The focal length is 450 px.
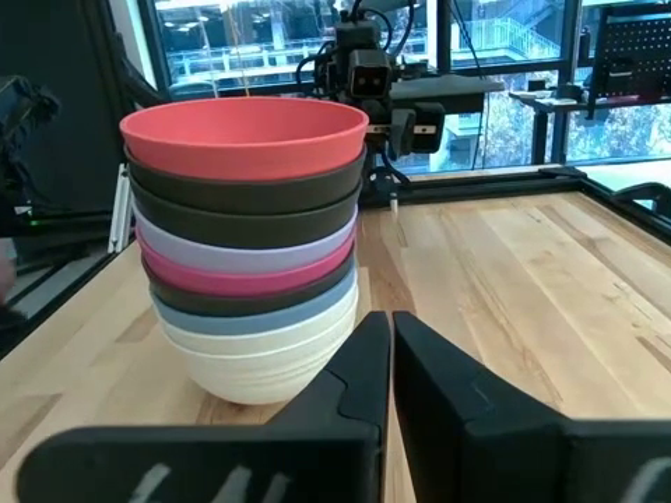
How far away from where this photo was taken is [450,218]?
0.678 metres

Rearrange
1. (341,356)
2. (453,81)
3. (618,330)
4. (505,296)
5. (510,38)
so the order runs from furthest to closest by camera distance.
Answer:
(510,38) > (453,81) > (505,296) > (618,330) > (341,356)

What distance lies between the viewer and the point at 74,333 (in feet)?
1.546

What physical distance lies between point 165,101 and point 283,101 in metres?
0.451

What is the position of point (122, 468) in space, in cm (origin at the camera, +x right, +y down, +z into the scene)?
(-1.7, 1.7, 3.6)

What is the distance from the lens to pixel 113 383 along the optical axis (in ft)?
1.276

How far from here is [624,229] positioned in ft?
1.905

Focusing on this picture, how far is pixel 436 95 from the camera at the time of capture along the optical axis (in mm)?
1022

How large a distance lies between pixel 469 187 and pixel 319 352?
1.819 ft

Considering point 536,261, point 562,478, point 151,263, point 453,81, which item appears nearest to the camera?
point 562,478

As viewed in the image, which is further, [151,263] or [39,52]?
[39,52]

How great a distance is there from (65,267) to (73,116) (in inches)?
108.34

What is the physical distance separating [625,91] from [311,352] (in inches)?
93.51

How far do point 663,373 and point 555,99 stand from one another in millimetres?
2294

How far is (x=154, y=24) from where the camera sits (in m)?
3.338

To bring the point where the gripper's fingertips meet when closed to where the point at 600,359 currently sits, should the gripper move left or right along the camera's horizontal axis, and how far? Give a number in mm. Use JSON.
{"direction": "right", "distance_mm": 199}

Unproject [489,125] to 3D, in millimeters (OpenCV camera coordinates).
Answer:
(1212, -990, 3507)

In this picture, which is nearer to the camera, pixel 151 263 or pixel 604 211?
pixel 151 263

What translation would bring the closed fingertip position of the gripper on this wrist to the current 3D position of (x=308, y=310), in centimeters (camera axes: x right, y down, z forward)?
(-3.1, 1.9, 17.8)

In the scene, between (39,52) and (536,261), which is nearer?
(536,261)

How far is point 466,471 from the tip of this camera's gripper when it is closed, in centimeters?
5.4

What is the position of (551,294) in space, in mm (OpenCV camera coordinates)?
(220, 43, 453)

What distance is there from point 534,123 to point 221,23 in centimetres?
232.2

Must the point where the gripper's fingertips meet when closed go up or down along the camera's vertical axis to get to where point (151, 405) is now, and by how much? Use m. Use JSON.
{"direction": "down", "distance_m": 0.103}

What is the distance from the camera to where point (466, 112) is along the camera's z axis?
1055mm

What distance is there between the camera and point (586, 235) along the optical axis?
0.573m

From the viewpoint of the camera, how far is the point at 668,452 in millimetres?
34
